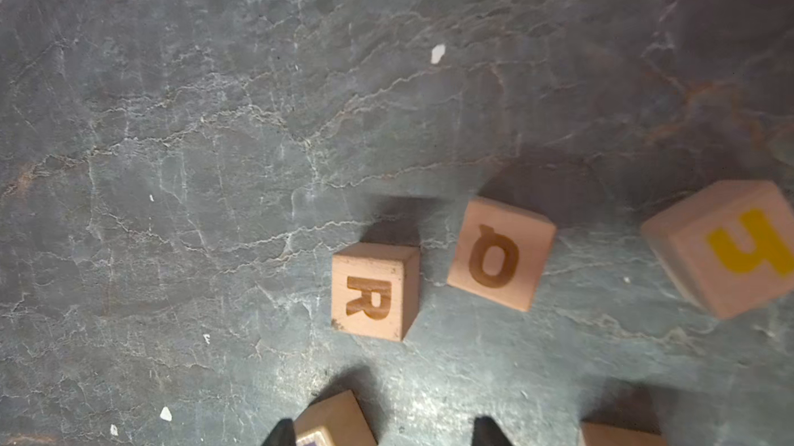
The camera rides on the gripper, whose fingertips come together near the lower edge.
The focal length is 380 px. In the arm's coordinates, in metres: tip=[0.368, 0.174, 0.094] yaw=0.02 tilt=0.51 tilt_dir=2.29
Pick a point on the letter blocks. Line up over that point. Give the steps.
Letter blocks: pixel (376, 291)
Where the gripper would land: (444, 334)
Gap right in the picture ≈ -0.021 m
Gap up in the picture ≈ 0.023 m
Picture right, in the arm's axes = (cos(yaw), sin(yaw)) = (cos(0.02), sin(0.02)) = (1.000, 0.020)
Picture up, in the arm's axes = (-sin(yaw), cos(yaw)) = (-0.020, 1.000)
Move = gap right × picture right + gap up × picture up = -0.021 × (1.000, 0.020) + 0.023 × (-0.020, 1.000) = (-0.021, 0.023) m
New position = tip + move = (0.368, 0.174) + (-0.021, 0.023) = (0.347, 0.197) m
Length of the move = √((-0.021)² + 0.023²) = 0.031 m
Lined up before moving (within 0.02 m)? 0.031 ≥ 0.02, so no
